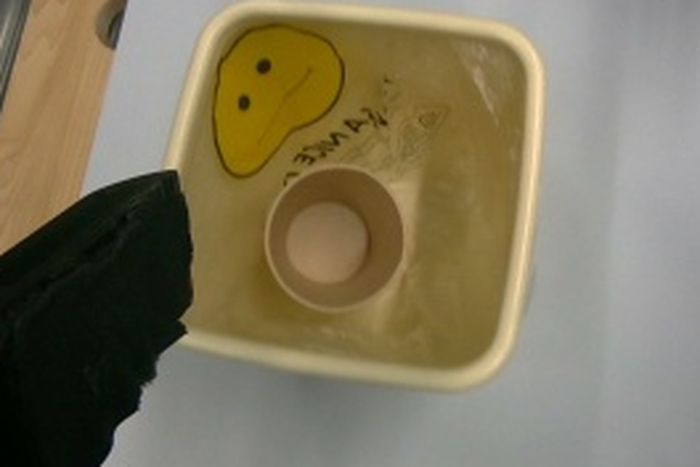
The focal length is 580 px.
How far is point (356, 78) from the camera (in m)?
0.30
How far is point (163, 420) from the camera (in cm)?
37.3
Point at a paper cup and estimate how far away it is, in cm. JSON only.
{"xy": [335, 242], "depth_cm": 36.4}
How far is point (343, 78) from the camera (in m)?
0.30
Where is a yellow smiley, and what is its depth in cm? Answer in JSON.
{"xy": [277, 96], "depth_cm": 30.2}
